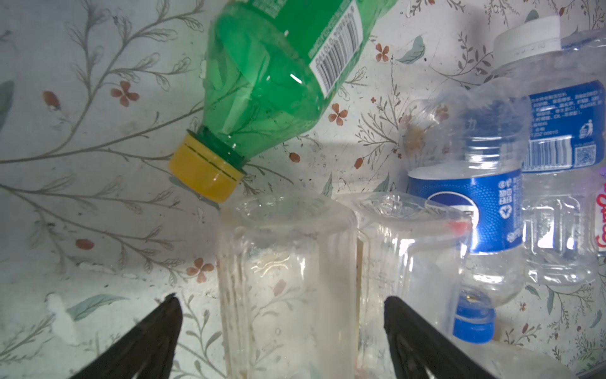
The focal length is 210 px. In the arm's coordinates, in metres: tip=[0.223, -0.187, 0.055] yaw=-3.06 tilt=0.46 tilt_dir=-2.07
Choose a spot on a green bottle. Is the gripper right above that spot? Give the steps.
Green bottle: pixel (285, 48)
Where the gripper would land: (269, 262)
Error right in the picture ~ -0.003 m
Error up in the picture ~ 0.100 m
Picture right, in the arm's axes = (cos(yaw), sin(yaw)) = (cos(-3.06), sin(-3.06)) = (-0.997, -0.082)
Picture up, in the arm's axes = (-sin(yaw), cos(yaw)) = (0.082, -0.997)
Move = error right * picture right + error up * picture up = -0.003 * (-0.997, -0.082) + 0.100 * (0.082, -0.997) = (0.011, -0.099) m
New position = tip + move = (0.223, -0.187) + (0.011, -0.099) = (0.234, -0.286) m
Distance to move = sqrt(0.011**2 + (-0.099)**2) = 0.100 m
Lined up (within 0.02 m)? 0.100 >= 0.02, so no
